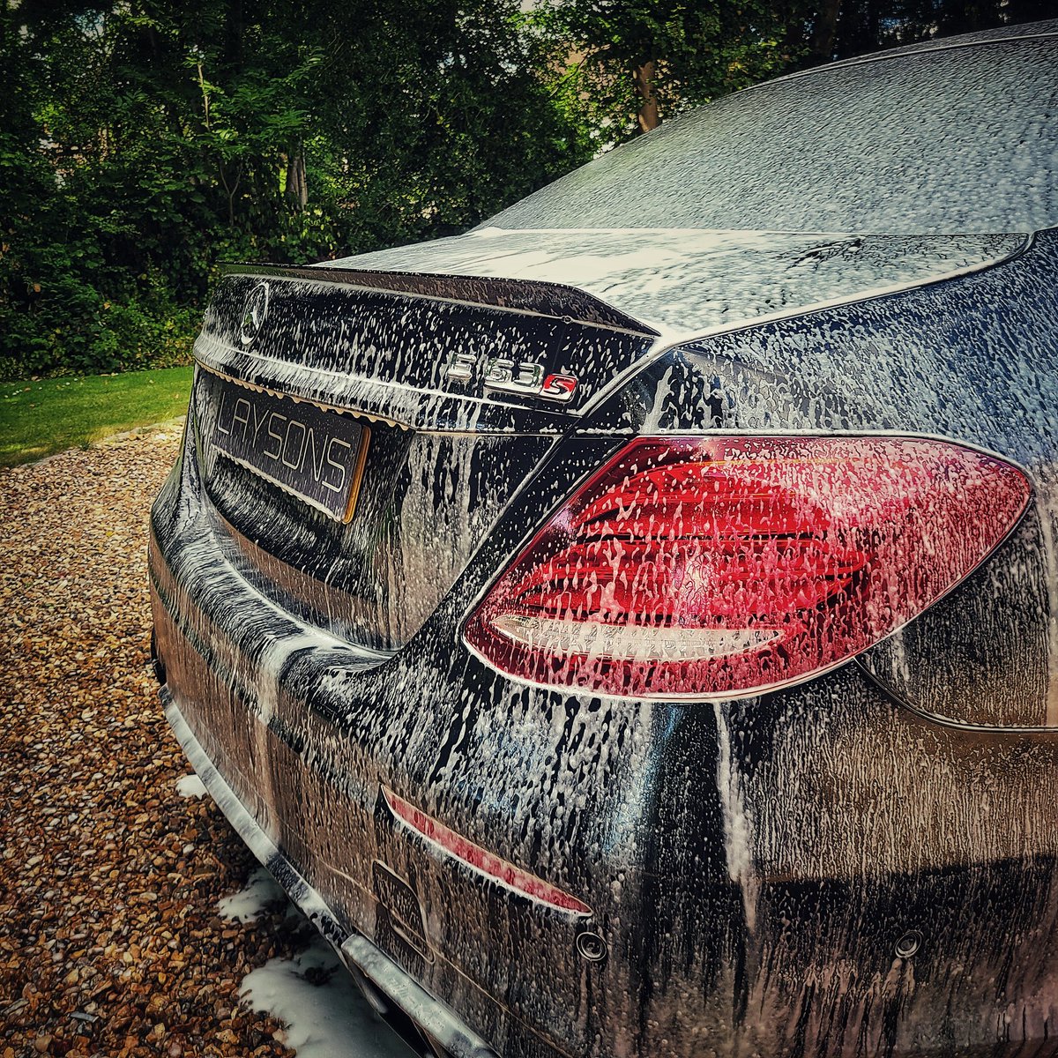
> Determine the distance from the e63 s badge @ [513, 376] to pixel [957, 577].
54.9 cm
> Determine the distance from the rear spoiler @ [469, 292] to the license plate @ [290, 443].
47.0 cm
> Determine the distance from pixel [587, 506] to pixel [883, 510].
32.2 cm
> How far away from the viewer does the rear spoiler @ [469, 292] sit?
175.1 cm
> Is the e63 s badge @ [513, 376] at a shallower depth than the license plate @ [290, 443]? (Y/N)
Y
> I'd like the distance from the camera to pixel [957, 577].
152.2 cm
